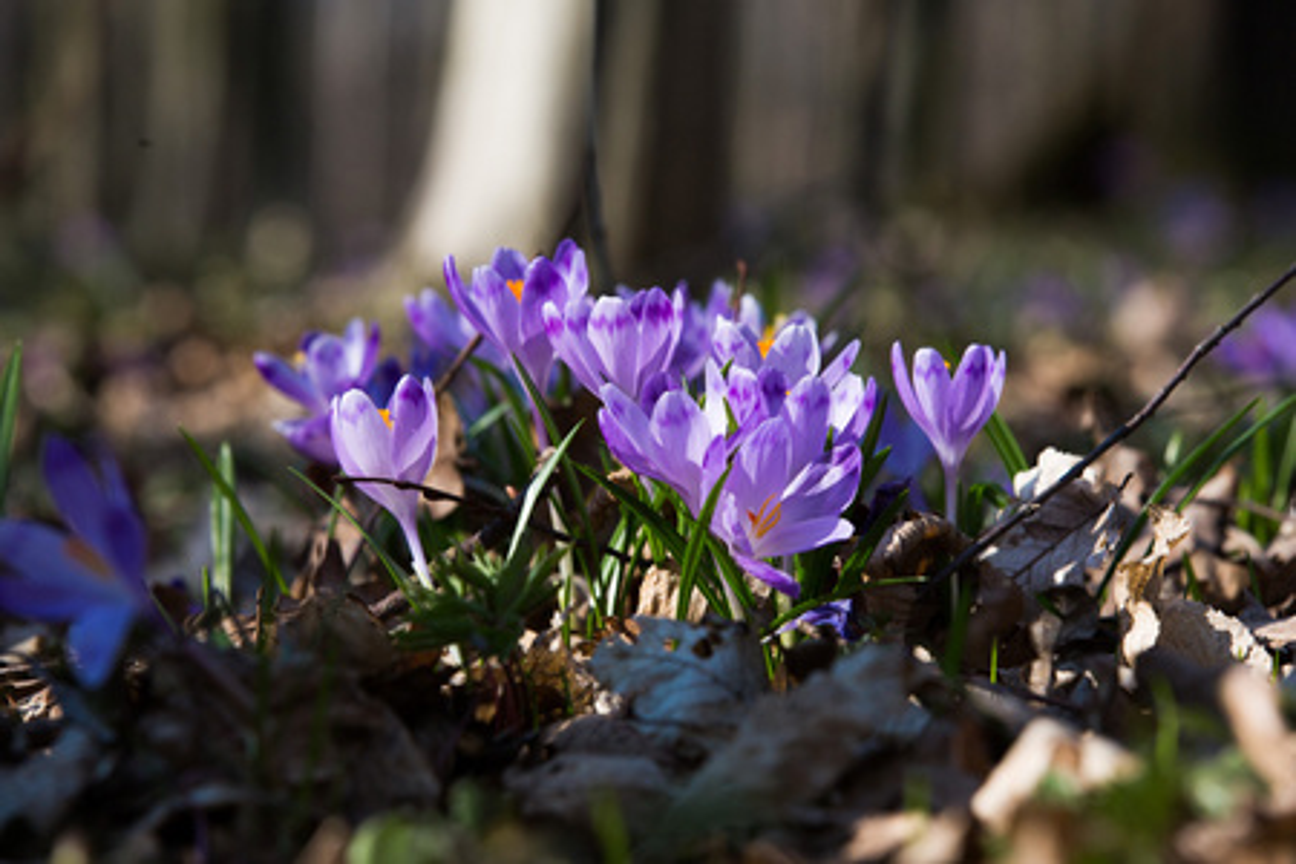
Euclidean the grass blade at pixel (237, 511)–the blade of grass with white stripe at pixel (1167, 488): 0.275 m
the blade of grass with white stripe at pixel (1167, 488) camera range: 0.578 m
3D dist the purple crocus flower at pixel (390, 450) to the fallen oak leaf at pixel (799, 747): 0.141 m
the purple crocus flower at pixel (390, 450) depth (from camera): 0.537 m
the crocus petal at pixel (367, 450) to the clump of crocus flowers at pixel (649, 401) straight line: 0.078 m
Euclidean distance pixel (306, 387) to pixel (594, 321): 0.146 m
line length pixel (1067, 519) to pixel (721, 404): 0.122 m
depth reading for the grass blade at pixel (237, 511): 0.581 m
